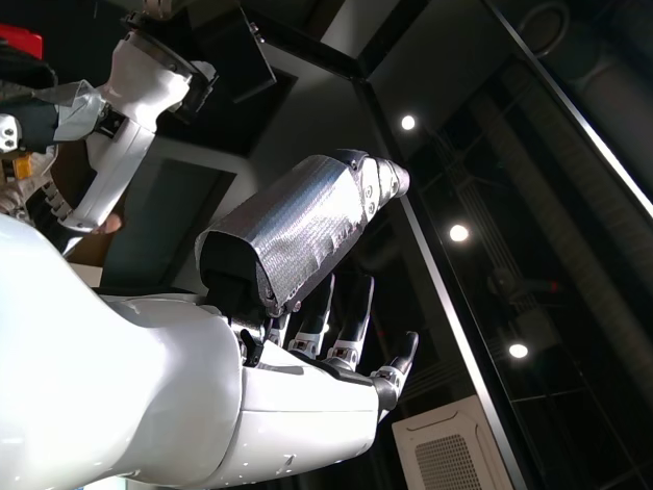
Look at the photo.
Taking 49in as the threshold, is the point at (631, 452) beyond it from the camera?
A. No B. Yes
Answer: B.
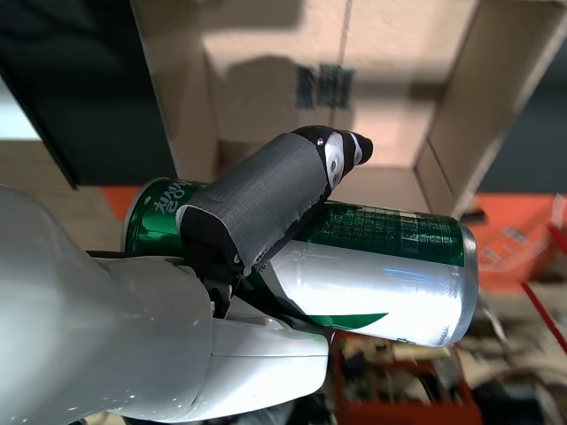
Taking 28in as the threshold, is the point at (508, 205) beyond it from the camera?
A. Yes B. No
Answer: A.
